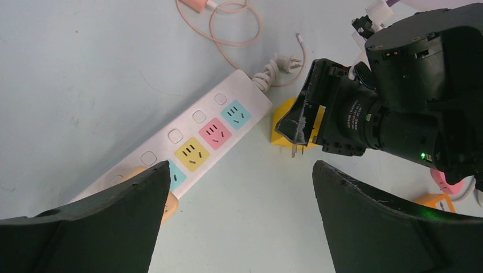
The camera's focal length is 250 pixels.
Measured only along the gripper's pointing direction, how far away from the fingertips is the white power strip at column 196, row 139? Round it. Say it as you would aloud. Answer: Five inches
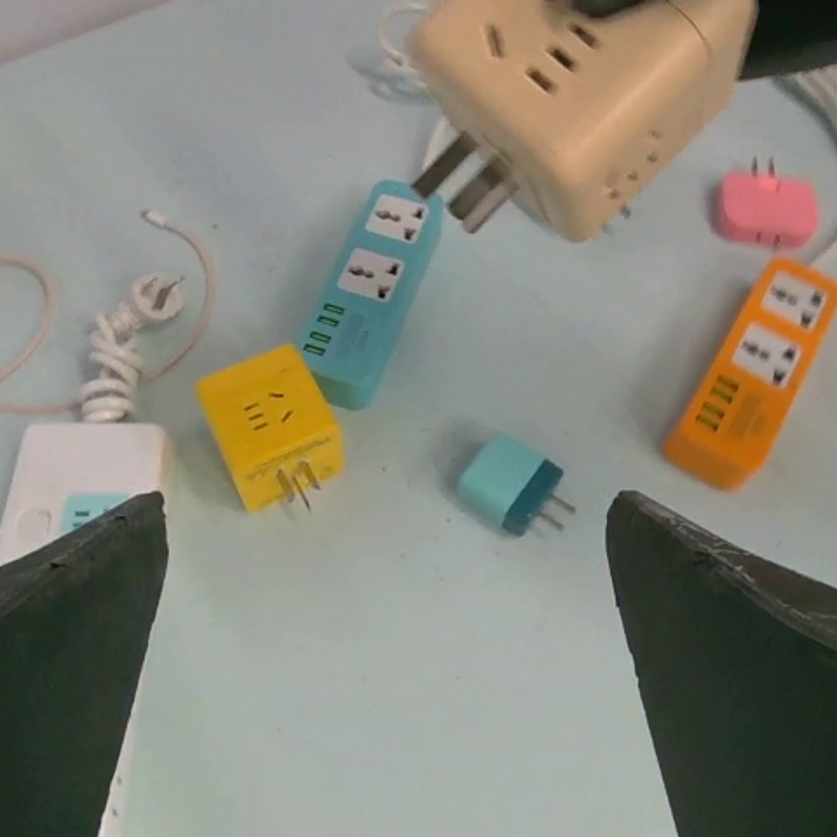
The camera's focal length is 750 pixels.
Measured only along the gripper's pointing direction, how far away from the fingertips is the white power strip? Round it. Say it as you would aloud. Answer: Six inches
